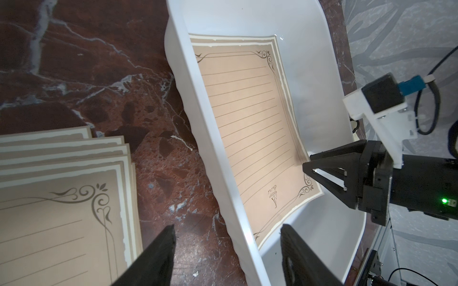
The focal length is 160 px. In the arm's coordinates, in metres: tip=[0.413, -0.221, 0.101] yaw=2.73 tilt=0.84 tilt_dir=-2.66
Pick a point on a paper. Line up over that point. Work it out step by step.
Paper: pixel (240, 67)
Spot straight below the gripper: (179, 205)
Offset right in the picture ≈ 0.075 m
Offset up in the picture ≈ 0.166 m
Picture right, in the arm's axes = (cos(yaw), sin(yaw)) = (cos(2.73), sin(2.73)) = (-0.916, 0.400)
Picture up, in the arm's axes = (-sin(yaw), cos(yaw)) = (-0.400, -0.916)
Move = offset right × picture right + offset up × picture up = 0.075 × (-0.916, 0.400) + 0.166 × (-0.400, -0.916) = (-0.135, -0.122) m
Goal = tip + move = (0.413, -0.221) + (-0.135, -0.122) = (0.278, -0.343) m
Length of the move = √((-0.135)² + (-0.122)²) = 0.182 m
Lined up already (within 0.02 m)? 0.182 ≥ 0.02, so no
